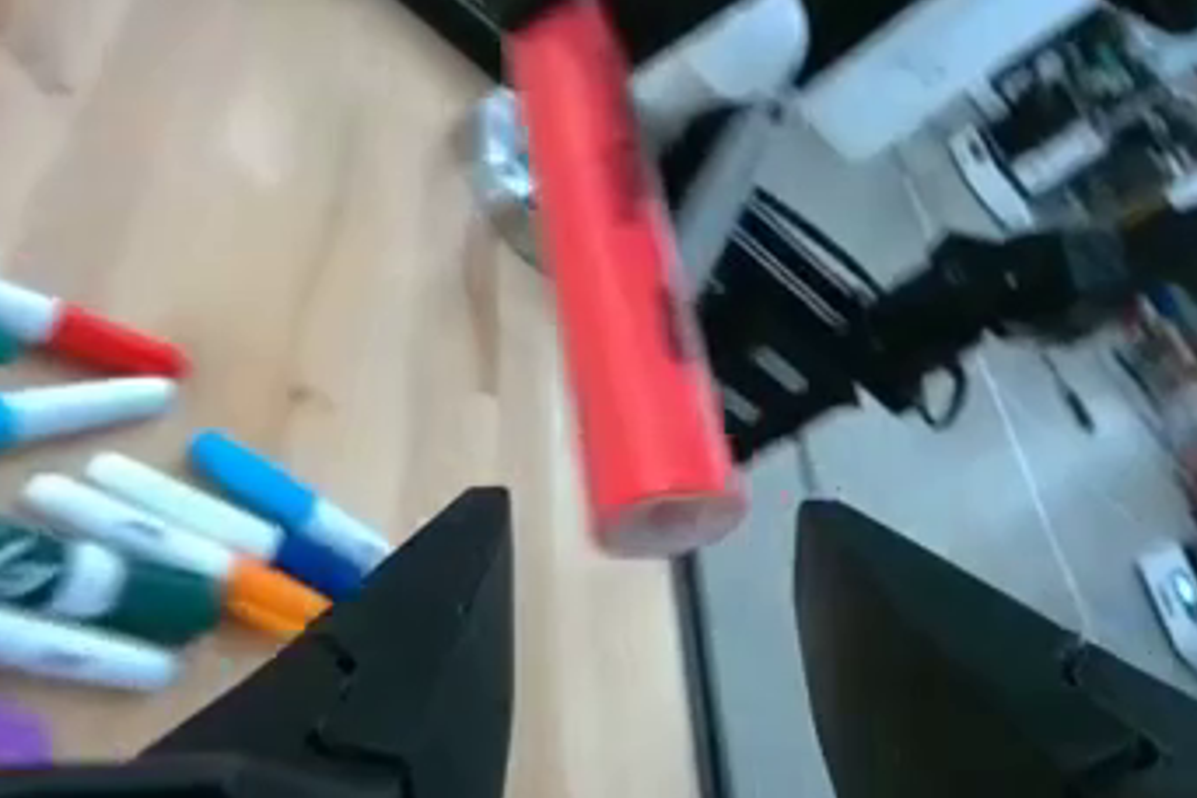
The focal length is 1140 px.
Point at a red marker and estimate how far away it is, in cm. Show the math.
Pixel: (610, 264)
Edge pixels: (552, 290), (674, 259)
Size in pixels = √((674 − 552)² + (290 − 259)²) = 126 px
True size ≈ 1.7 cm
Depth = focal length × true size / size in pixels = 1140 × 1.7 / 126 = 15.4 cm
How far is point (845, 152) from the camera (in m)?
4.449
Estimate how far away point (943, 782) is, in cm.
7.5
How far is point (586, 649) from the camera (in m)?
0.389
